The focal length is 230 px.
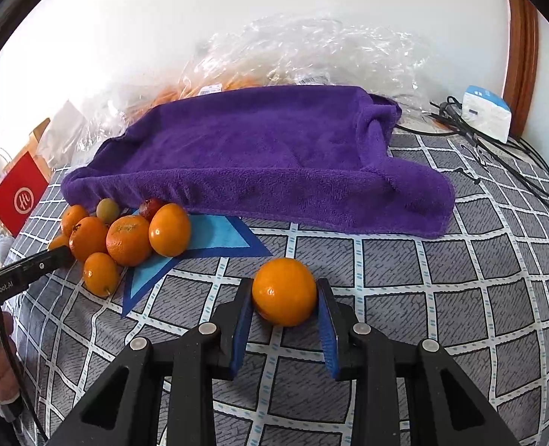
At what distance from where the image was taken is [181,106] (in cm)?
31.4

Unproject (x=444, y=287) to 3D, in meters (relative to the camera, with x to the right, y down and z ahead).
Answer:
(0.100, 0.038, 0.106)

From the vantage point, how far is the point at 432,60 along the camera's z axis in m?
0.287

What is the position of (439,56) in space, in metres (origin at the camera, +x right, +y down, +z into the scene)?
(0.318, -0.330, 0.275)

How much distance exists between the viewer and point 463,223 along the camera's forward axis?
131 mm

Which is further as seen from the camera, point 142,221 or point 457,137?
point 457,137

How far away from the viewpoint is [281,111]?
282mm

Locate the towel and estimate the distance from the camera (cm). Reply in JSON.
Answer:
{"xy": [261, 151], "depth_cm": 21.9}

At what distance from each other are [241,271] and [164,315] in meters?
0.057

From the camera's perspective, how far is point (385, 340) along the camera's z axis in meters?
0.065

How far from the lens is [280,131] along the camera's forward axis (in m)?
0.245

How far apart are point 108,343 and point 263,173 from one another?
155mm

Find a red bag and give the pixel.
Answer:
[17, 196]

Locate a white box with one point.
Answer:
(486, 113)

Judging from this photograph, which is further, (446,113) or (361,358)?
(446,113)

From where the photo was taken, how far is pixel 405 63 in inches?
10.17

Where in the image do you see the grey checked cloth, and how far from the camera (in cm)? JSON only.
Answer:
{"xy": [430, 271], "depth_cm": 11.5}

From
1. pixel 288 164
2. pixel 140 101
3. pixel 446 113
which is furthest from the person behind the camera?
pixel 140 101

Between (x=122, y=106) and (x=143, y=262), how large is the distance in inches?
14.31

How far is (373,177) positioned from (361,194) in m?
0.013

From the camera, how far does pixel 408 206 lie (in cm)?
12.8
